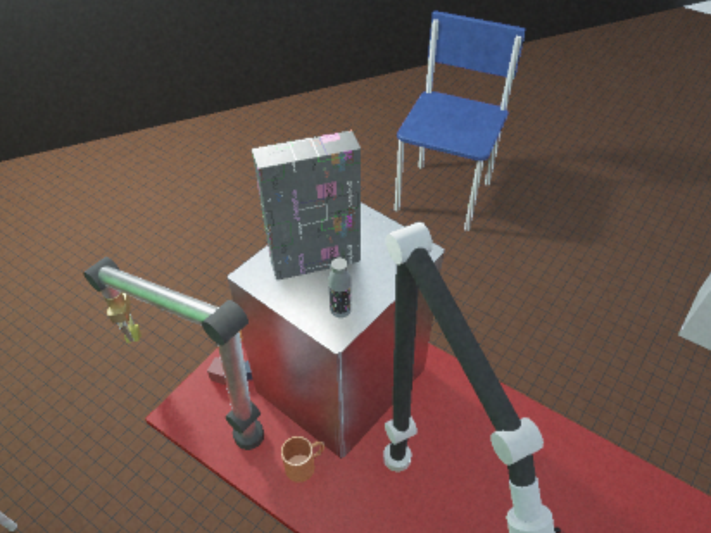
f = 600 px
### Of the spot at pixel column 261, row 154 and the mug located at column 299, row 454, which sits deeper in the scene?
The mug located at column 299, row 454.

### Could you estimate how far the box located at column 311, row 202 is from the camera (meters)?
Around 1.18 m.

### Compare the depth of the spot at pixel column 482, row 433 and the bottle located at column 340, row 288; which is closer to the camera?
The bottle located at column 340, row 288.

